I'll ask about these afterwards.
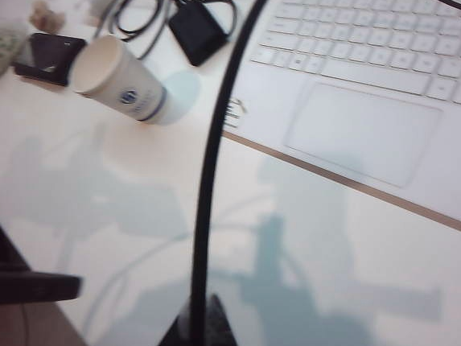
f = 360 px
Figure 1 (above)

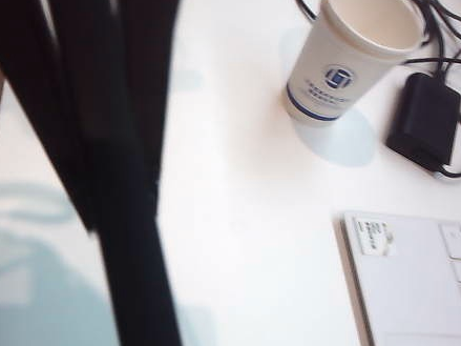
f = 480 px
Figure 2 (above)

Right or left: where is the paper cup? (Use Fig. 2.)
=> right
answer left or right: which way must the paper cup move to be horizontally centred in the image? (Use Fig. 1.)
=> right
